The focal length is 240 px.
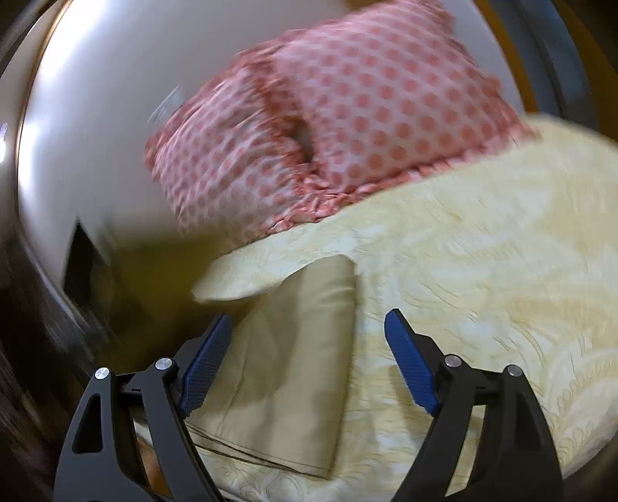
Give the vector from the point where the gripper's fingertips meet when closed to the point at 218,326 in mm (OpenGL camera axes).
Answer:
(-43, 3, 29)

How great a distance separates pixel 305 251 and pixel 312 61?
38.7 cm

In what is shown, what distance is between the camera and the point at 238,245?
594 millimetres

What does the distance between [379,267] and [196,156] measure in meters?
0.515

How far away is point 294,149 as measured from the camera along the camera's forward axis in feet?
1.710

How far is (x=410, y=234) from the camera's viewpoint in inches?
10.14

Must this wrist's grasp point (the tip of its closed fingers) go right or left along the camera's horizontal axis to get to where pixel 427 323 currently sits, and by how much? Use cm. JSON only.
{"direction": "right", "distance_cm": 9.4}

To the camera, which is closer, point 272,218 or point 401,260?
point 401,260

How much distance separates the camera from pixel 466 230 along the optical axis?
21.1cm

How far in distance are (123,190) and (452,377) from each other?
928 mm

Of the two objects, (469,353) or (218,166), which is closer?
(469,353)

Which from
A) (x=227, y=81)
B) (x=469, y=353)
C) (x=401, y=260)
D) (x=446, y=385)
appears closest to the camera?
(x=446, y=385)

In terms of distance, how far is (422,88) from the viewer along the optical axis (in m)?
0.323

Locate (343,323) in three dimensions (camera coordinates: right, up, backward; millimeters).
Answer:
(30, -60, -198)

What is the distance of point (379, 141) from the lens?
400 millimetres

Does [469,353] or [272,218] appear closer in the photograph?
[469,353]

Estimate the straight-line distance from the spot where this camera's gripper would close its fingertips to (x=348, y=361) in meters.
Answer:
0.077

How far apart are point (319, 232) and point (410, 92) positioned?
321 mm

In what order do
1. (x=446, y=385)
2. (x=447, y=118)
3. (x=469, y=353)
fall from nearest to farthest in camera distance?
(x=446, y=385)
(x=469, y=353)
(x=447, y=118)

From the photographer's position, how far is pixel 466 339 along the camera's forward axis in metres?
0.134

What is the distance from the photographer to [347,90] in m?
0.375

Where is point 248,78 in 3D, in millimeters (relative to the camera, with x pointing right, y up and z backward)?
(-142, 415, -434)

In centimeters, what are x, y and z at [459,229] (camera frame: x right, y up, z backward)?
(16.2, 2.6, -21.8)

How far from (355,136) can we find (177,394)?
471 mm

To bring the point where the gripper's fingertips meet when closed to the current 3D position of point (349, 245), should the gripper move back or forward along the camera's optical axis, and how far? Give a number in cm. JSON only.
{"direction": "forward", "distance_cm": 18.7}

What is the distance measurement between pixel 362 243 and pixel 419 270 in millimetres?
103

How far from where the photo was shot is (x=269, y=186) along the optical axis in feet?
1.688
